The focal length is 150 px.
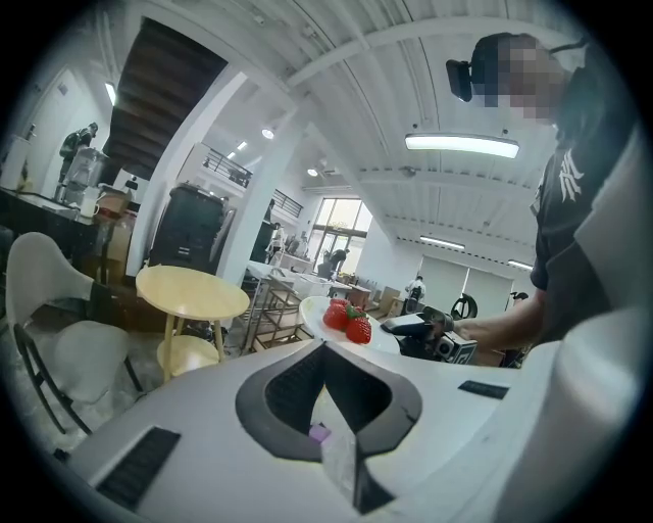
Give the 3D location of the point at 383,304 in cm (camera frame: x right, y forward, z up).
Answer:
(197.0, 506.1, -154.0)

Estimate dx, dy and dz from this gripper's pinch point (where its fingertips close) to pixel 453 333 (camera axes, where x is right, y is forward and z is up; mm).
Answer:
(216, 101, -75)

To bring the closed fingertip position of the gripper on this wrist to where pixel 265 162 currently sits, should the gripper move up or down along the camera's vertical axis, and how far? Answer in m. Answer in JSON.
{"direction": "up", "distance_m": 0.960}

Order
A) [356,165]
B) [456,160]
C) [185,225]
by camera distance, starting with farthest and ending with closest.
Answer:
[356,165] > [456,160] > [185,225]

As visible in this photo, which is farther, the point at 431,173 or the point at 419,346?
the point at 431,173

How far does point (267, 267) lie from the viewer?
1.647 metres

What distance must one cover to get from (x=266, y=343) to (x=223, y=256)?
893 mm

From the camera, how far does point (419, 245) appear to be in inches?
190.15

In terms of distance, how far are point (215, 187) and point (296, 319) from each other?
6.079 meters

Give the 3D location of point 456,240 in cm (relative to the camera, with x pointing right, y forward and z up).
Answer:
(319.4, 311.0, 49.3)

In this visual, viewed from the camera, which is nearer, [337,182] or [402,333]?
[402,333]

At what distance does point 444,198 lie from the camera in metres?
2.245

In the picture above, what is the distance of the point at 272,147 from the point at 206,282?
1.335 metres

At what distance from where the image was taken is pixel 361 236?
18.925 feet

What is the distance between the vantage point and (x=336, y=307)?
0.595 ft

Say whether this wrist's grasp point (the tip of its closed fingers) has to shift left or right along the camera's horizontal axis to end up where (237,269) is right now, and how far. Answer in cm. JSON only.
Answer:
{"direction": "left", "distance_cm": 82.2}

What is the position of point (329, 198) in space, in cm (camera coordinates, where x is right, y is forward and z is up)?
(12.3, 668.9, 280.6)

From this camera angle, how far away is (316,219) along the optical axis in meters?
6.688

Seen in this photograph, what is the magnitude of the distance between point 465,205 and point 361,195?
1.971 metres

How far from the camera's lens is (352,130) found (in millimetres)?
1659

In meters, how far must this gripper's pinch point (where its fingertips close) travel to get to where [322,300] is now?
0.115

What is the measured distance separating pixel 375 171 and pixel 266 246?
214.6 cm

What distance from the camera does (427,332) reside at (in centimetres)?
23.0

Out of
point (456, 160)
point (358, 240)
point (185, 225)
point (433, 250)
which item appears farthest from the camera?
point (358, 240)

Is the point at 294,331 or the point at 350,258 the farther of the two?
the point at 350,258

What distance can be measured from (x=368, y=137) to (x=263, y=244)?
6.433 feet

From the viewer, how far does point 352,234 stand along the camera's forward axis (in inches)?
234.93
